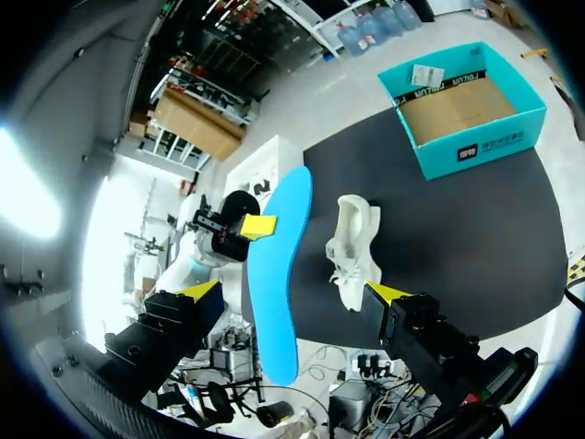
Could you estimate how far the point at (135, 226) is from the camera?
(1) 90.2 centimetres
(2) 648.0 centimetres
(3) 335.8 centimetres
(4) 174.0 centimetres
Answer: 3
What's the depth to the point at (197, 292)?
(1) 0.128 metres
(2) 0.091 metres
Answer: 2
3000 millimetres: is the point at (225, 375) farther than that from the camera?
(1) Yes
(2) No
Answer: 2
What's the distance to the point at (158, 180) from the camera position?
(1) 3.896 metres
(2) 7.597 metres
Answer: 1
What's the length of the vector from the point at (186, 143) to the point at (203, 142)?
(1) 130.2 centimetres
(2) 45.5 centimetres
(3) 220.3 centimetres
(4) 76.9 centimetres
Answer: 1
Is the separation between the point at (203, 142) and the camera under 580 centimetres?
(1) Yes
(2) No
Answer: 1
